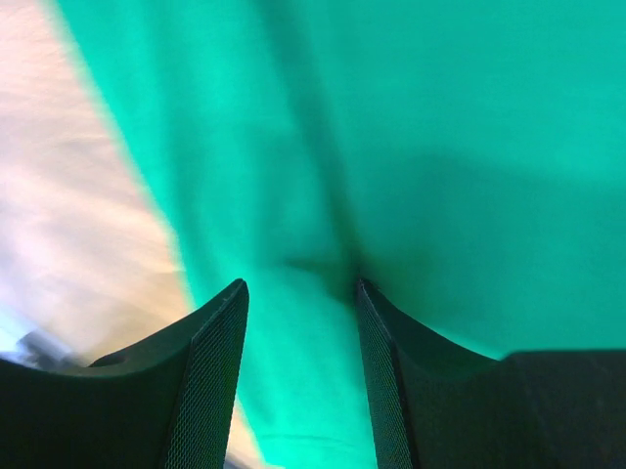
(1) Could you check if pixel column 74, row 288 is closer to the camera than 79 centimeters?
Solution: Yes.
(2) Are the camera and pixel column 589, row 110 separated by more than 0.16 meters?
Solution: No.
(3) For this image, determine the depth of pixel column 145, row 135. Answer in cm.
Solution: About 18.3 centimeters.
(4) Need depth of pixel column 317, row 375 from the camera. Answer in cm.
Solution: About 19.8 centimeters.
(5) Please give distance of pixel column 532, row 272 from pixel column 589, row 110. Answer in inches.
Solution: About 1.9 inches.
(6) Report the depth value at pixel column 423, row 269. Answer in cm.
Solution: About 13.7 centimeters.
